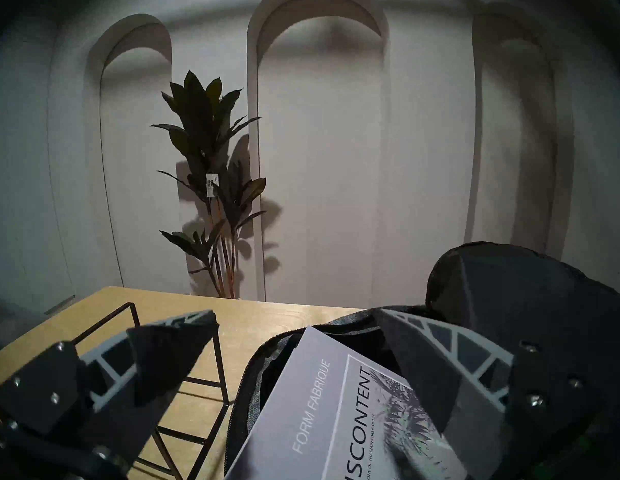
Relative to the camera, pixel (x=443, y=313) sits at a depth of 25 cm.
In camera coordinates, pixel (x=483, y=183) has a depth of 153 cm.
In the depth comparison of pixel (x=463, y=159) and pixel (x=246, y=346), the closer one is pixel (x=246, y=346).
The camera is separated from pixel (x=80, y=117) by 141 cm.
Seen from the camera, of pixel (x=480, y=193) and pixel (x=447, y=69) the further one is pixel (x=480, y=193).
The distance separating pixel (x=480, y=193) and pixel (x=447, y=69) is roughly 80 cm.
